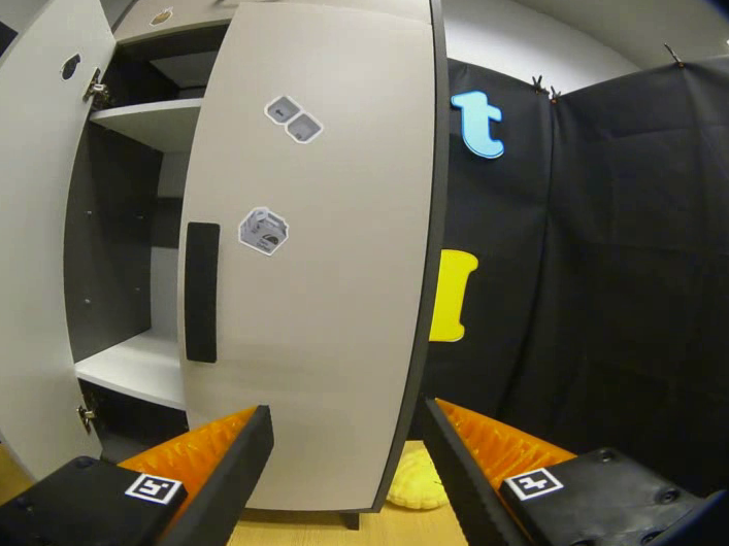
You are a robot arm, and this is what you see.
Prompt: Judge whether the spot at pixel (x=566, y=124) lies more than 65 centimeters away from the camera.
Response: Yes

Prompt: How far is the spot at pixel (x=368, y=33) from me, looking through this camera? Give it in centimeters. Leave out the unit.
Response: 30.7

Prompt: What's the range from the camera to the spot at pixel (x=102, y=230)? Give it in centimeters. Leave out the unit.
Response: 43.0

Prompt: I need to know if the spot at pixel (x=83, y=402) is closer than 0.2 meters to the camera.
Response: No

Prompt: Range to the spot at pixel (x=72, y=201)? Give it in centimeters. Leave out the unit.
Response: 33.1

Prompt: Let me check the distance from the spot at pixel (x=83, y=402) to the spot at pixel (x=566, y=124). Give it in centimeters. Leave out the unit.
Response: 162.0

